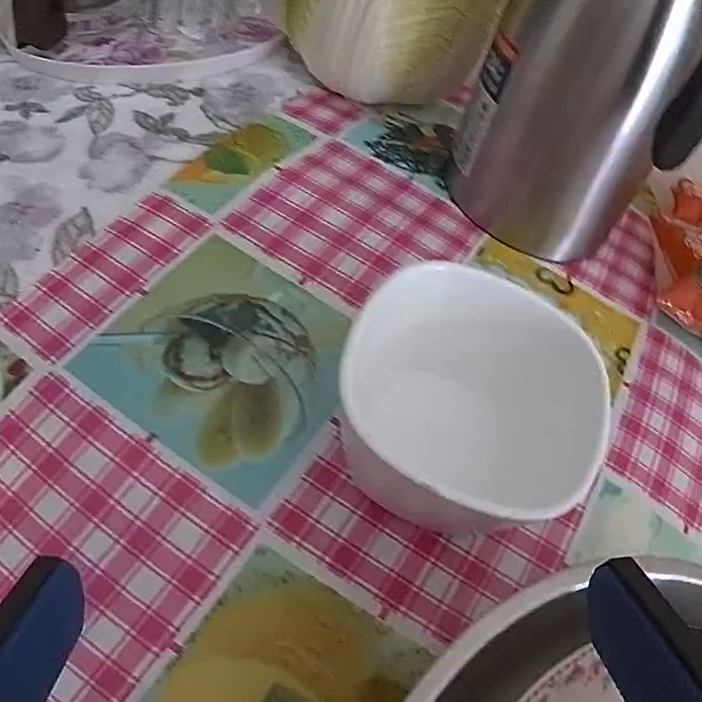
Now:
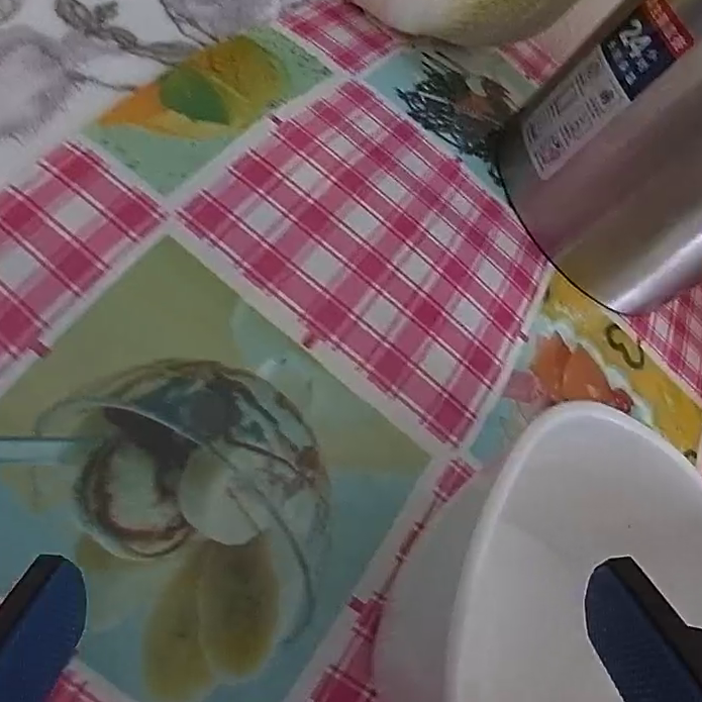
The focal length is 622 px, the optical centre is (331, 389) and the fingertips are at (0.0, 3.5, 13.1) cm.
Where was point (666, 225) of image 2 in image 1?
[561, 189]
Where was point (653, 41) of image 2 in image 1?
[500, 60]
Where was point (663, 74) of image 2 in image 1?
[508, 79]
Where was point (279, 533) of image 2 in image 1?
[283, 379]
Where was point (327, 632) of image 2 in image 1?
[314, 435]
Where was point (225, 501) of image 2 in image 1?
[250, 362]
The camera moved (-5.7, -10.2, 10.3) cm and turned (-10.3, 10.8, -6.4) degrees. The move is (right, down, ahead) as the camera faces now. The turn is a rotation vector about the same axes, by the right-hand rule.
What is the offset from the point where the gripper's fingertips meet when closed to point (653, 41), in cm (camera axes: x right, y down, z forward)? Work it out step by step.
In image 1: (500, 60)
Lens distortion: too large to triangulate
Estimated depth ≈ 18.6 cm
Right of the camera ≈ 12.3 cm
Down from the camera ≈ -13.2 cm
From the fingertips = (right, down, depth) - fingertips = (12.3, -13.2, 18.6) - (0.0, 3.5, 13.1) = (12.3, -16.7, 5.5) cm
Is that point where the fingertips would close? no
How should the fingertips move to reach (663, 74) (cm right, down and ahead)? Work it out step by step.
In image 1: (508, 79)
Lens distortion: too large to triangulate
Estimated depth ≈ 18.7 cm
Right of the camera ≈ 12.5 cm
Down from the camera ≈ -11.8 cm
From the fingertips = (right, down, depth) - fingertips = (12.5, -11.8, 18.7) - (0.0, 3.5, 13.1) = (12.5, -15.3, 5.6) cm
Is that point where the fingertips would close? no
